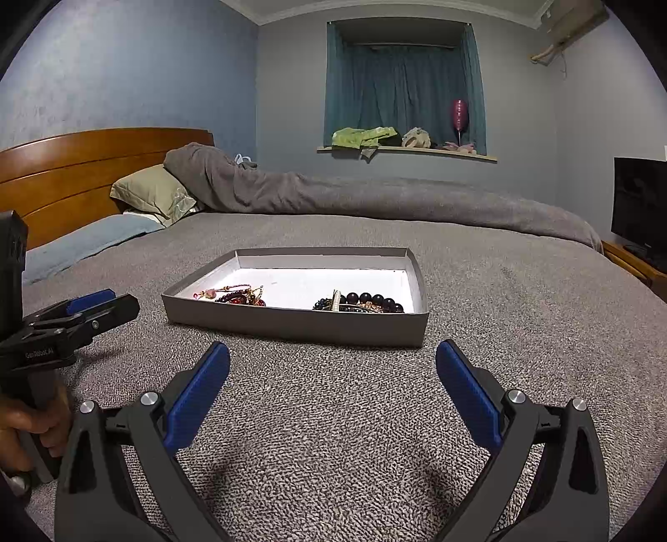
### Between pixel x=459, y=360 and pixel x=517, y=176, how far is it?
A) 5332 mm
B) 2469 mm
B)

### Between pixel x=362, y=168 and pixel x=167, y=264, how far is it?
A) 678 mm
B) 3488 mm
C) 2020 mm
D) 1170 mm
C)

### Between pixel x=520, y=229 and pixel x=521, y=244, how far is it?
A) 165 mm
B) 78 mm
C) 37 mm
A)

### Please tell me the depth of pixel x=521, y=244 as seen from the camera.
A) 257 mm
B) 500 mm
B)

